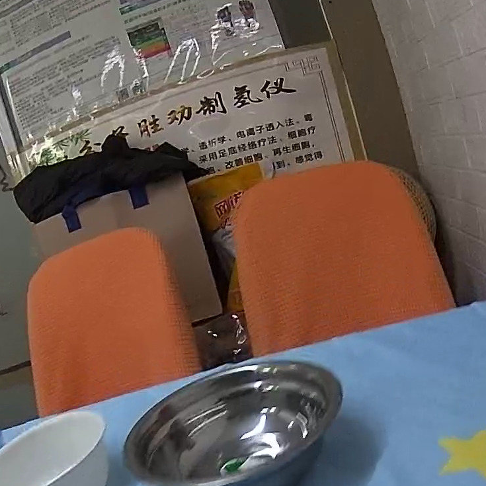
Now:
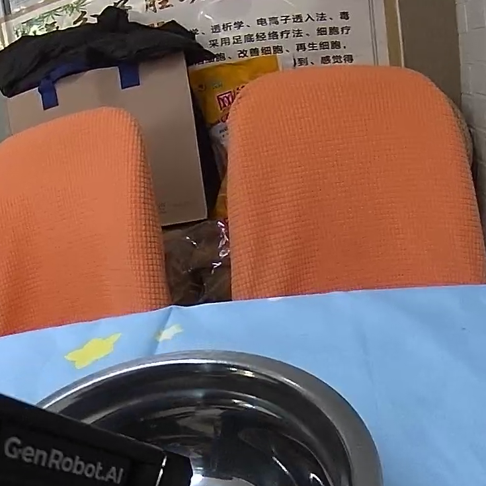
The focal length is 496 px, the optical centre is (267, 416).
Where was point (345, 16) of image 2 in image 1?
[309, 117]
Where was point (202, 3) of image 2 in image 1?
[188, 124]
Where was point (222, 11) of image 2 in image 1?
[206, 129]
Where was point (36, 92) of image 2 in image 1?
[59, 217]
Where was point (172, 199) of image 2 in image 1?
[192, 298]
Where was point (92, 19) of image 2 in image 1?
[96, 148]
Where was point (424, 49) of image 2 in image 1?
[379, 133]
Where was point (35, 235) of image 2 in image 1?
[85, 339]
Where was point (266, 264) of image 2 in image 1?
[278, 336]
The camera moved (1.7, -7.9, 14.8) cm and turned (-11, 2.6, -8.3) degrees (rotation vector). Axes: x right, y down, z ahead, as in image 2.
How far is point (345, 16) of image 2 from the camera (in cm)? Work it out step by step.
In image 1: (309, 117)
Lens distortion: too large to triangulate
Depth by eye ≈ 81.2 cm
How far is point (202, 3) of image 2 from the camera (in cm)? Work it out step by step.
In image 1: (188, 124)
Lens distortion: too large to triangulate
Depth by eye ≈ 80.6 cm
